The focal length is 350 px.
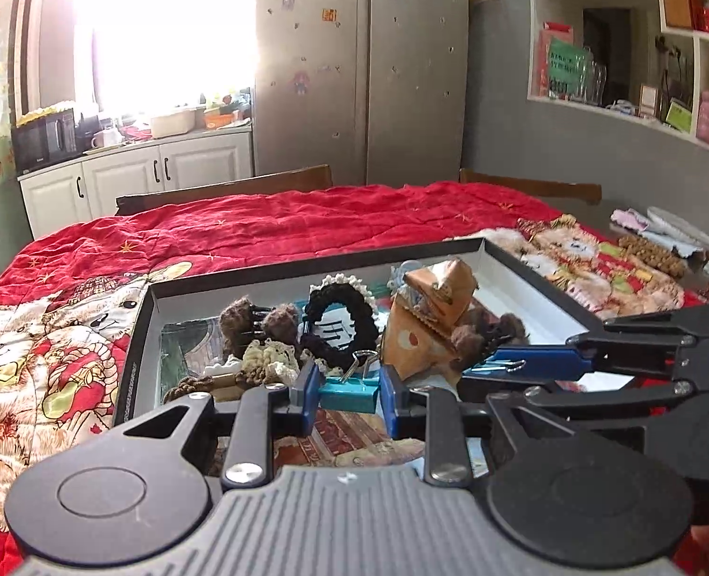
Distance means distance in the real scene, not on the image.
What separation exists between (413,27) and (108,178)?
157.1 cm

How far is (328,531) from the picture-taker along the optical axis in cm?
4.5

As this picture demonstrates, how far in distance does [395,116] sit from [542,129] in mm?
602

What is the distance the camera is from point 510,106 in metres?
1.201

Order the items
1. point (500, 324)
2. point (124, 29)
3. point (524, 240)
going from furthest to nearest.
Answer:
point (124, 29) > point (524, 240) > point (500, 324)

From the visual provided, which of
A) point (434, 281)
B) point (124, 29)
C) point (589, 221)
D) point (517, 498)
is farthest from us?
point (124, 29)

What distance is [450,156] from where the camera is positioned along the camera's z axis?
1.483 metres

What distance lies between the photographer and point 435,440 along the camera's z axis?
0.238ft

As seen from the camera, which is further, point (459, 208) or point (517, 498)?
point (459, 208)

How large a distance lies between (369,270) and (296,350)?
122mm

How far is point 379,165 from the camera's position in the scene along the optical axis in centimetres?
141.3

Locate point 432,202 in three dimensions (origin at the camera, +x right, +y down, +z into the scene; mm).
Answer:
(126, -139, 549)

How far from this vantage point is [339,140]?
1.320 metres

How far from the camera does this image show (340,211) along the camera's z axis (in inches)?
19.83

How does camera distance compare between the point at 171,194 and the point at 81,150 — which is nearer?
the point at 171,194

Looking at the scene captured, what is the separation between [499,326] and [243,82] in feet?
6.363

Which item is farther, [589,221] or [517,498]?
[589,221]

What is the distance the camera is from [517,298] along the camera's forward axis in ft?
0.987

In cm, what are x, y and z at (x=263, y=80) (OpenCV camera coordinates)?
(-33.6, -77.1, 111.6)

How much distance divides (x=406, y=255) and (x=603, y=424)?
24.7 cm

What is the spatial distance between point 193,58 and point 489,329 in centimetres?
220.0

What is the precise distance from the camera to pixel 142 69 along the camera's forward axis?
151.9 centimetres

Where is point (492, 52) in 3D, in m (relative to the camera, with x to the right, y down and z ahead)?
(0.605, -1.026, 1.194)
